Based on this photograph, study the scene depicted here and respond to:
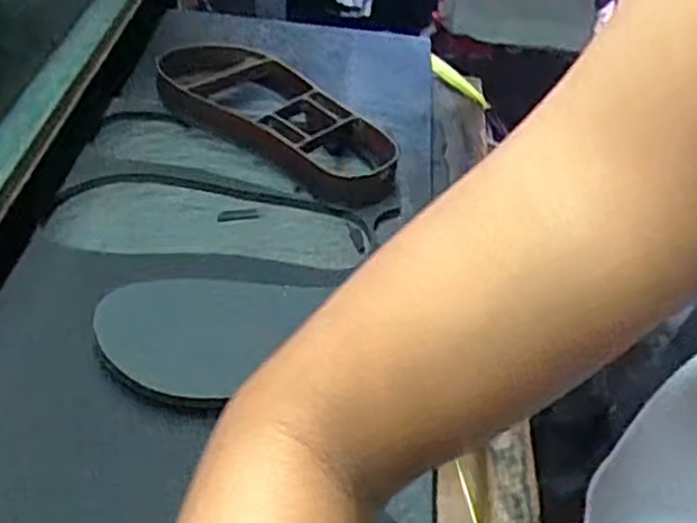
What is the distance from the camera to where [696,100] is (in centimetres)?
21.2

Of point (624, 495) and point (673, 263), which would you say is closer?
point (673, 263)

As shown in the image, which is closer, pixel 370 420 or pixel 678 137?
pixel 678 137

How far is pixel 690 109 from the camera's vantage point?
21.3 cm

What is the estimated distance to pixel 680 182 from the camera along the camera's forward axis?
21.9 cm

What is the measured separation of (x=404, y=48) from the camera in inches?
39.27

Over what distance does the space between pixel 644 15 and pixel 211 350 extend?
40.1cm

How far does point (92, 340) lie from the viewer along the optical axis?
553 millimetres

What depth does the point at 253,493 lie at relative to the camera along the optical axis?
263mm

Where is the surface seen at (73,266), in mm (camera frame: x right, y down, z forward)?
(-221, 4, 615)

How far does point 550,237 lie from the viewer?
0.765 feet

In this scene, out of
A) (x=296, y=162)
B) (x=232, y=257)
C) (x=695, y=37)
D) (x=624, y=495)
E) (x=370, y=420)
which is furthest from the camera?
(x=296, y=162)

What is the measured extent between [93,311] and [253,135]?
27.2 cm

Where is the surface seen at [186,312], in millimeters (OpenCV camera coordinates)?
(-123, 39, 584)

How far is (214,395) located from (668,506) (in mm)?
330

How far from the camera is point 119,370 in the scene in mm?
540

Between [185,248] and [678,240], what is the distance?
505 millimetres

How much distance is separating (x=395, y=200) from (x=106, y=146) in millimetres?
291

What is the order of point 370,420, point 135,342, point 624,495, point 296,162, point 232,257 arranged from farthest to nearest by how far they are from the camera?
point 296,162 > point 232,257 > point 135,342 > point 624,495 > point 370,420

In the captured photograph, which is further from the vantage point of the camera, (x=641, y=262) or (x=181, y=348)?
(x=181, y=348)

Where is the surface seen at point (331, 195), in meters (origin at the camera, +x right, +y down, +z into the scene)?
(-0.016, -0.062, 0.736)

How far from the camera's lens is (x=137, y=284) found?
60.2cm

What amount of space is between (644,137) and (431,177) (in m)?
0.597
